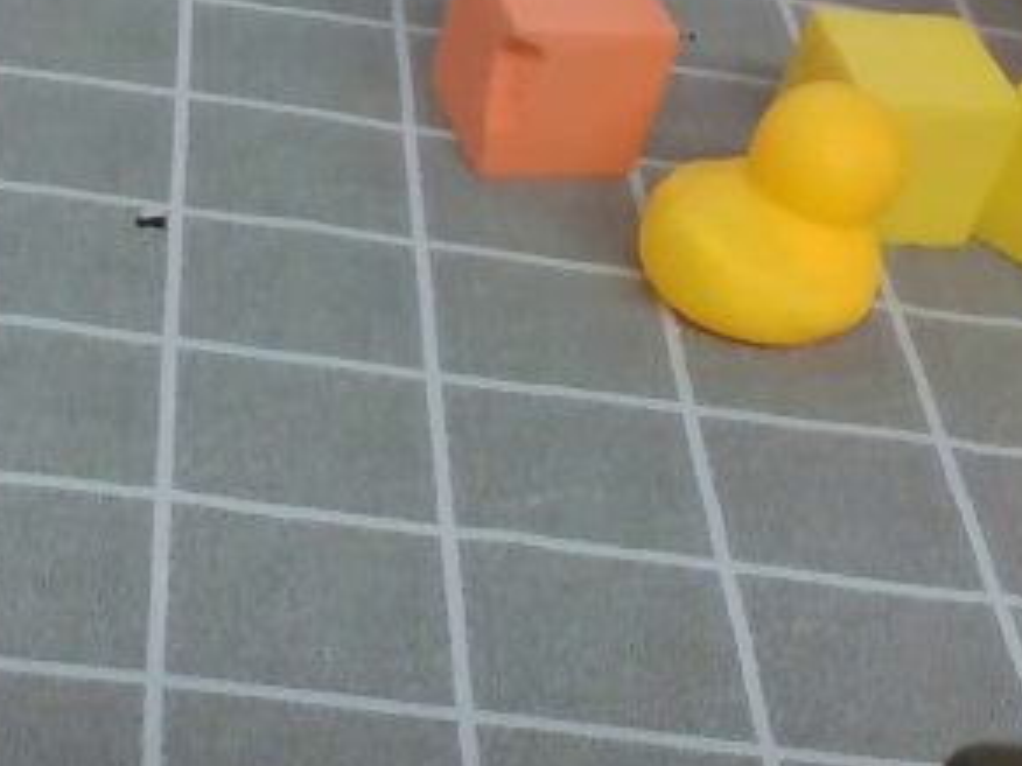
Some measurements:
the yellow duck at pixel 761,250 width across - 1.7 inches
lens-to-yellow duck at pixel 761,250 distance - 16.5 inches
